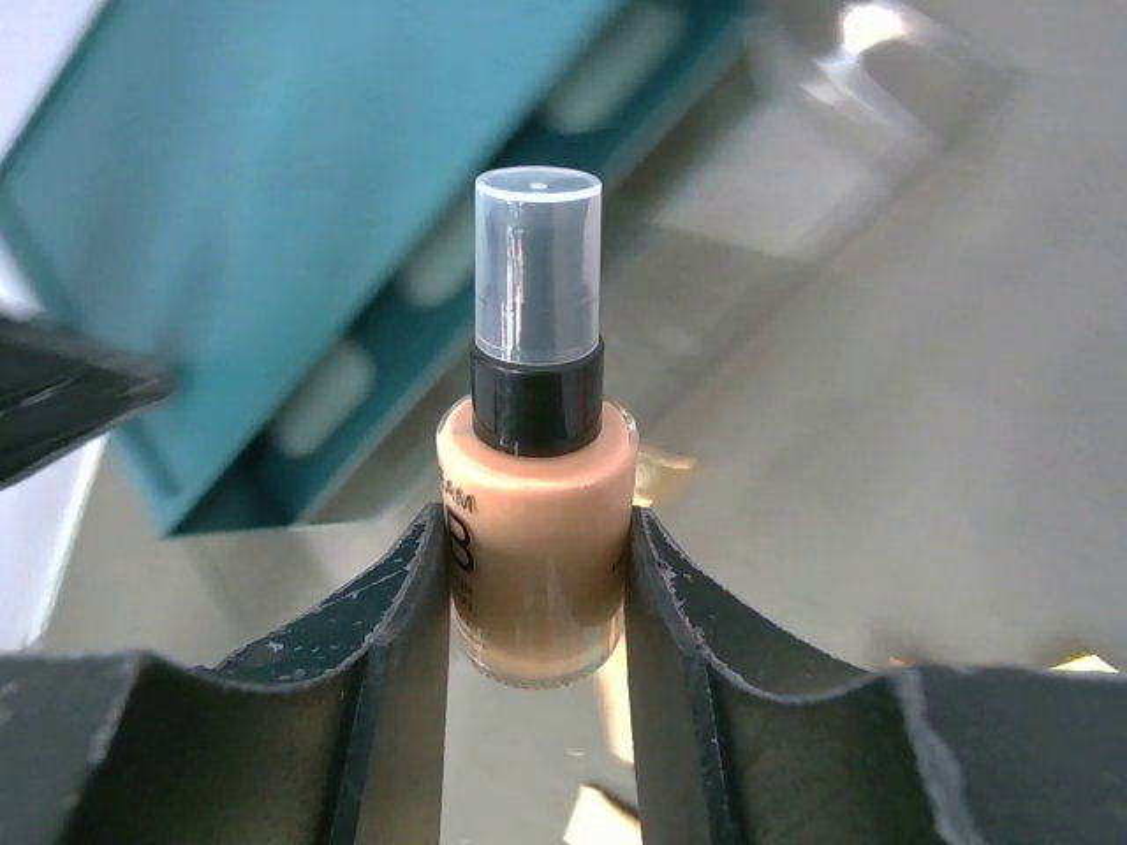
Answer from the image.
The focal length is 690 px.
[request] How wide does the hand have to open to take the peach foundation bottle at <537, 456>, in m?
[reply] 0.036
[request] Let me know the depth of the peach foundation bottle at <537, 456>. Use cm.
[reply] 11.9
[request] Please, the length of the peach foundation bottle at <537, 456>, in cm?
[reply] 9.5
